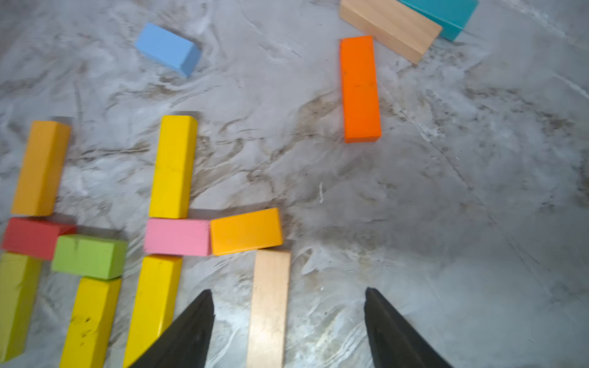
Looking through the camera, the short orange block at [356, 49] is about 19 centimetres away.
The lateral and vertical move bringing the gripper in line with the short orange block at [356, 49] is 6 centimetres right and 11 centimetres up.
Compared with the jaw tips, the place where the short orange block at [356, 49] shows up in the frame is higher.
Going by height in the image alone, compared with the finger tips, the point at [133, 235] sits higher.
